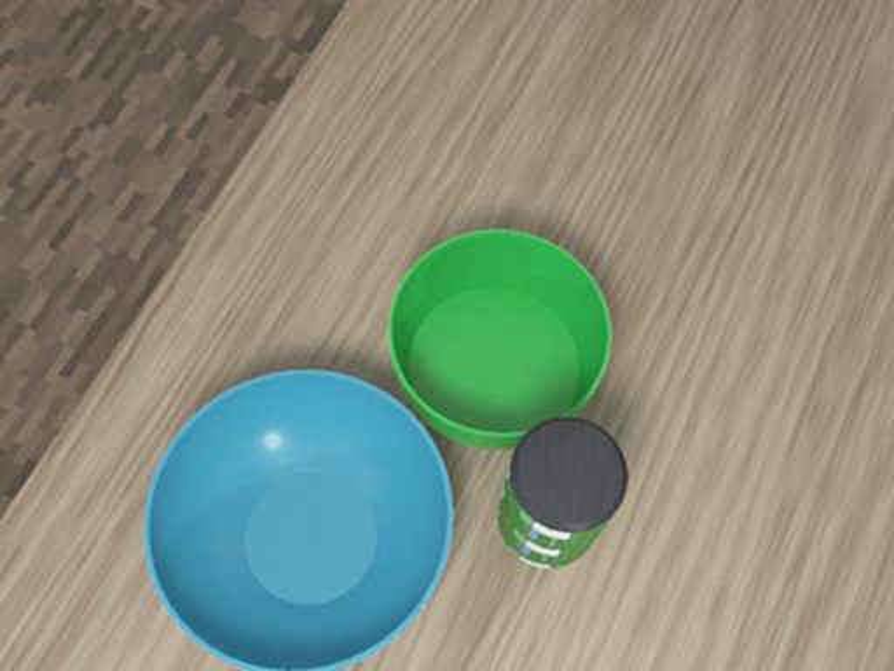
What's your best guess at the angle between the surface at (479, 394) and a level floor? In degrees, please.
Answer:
0
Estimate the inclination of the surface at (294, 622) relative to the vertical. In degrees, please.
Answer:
53
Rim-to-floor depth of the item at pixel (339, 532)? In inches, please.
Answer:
2.6
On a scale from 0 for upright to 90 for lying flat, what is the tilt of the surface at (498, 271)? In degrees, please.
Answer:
13
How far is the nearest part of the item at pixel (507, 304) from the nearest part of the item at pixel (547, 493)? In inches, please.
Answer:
0.3
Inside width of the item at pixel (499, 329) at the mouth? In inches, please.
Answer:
5.4
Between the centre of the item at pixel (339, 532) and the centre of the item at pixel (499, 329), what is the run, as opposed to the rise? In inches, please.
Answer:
6.7
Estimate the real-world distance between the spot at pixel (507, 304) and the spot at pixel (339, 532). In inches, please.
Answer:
7.7
